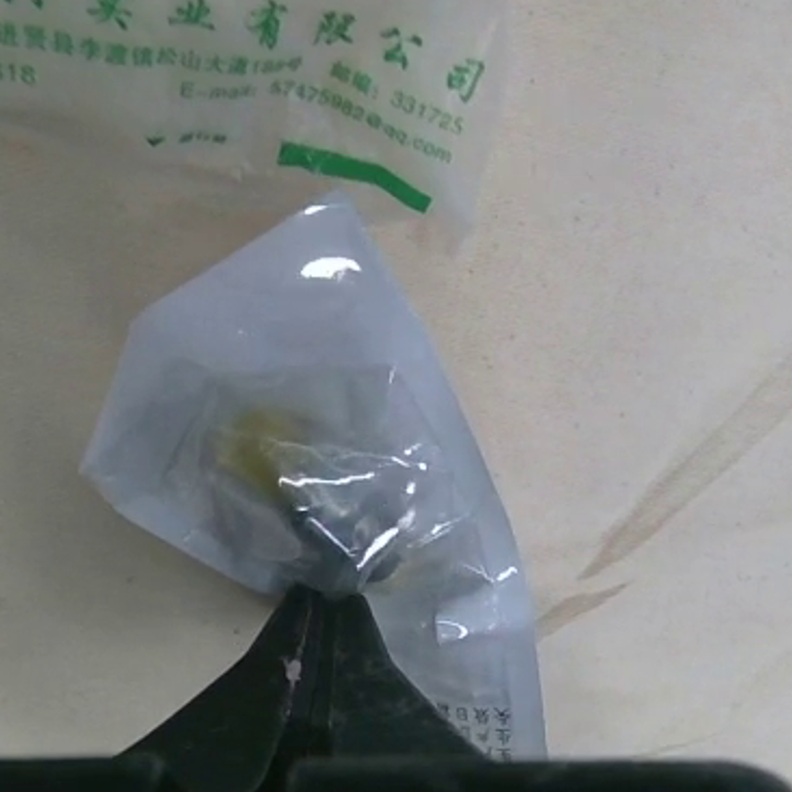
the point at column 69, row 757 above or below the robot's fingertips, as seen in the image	Below.
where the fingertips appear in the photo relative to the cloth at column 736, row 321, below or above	Below.
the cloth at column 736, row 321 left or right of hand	Right.
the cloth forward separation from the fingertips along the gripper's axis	3.5 cm.
